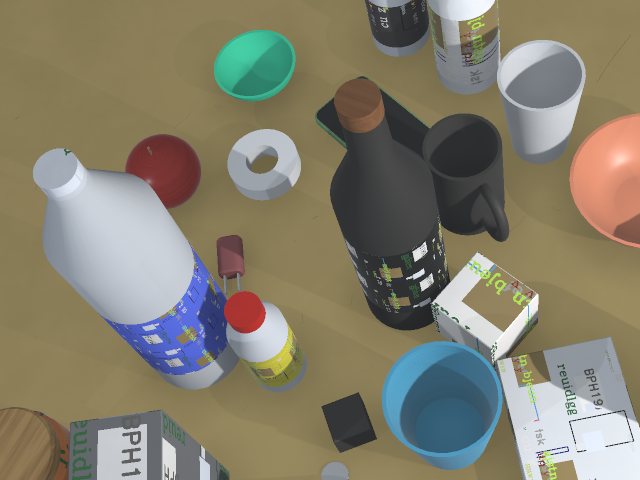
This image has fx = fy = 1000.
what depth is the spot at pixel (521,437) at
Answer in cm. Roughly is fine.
roughly 79 centimeters
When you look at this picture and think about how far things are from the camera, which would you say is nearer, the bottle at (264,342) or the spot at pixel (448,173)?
the bottle at (264,342)
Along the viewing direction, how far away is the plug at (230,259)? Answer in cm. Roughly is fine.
roughly 92 centimeters
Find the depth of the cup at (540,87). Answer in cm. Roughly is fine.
roughly 91 centimeters
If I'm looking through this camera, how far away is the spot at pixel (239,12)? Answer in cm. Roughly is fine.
roughly 107 centimeters
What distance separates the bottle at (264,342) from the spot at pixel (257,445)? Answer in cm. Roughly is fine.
roughly 12 centimeters
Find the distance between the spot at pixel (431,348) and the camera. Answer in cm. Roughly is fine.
roughly 77 centimeters
